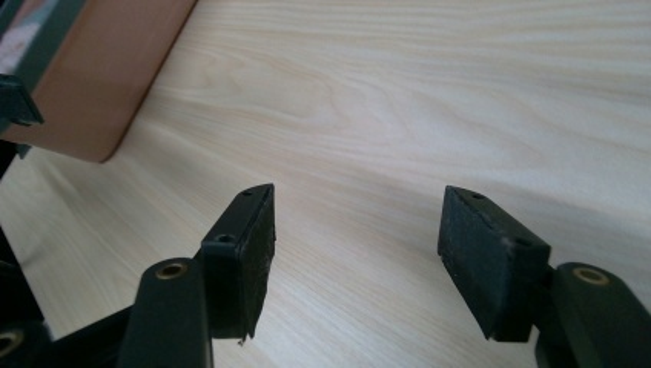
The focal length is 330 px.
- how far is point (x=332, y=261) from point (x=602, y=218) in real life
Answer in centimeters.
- 10.8 centimeters
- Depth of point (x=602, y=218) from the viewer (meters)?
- 0.116 meters
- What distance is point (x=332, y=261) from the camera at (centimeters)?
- 16.3 centimeters
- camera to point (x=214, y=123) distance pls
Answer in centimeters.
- 25.2 centimeters
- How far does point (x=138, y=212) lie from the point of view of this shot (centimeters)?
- 26.5 centimeters
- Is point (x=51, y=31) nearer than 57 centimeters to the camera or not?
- yes
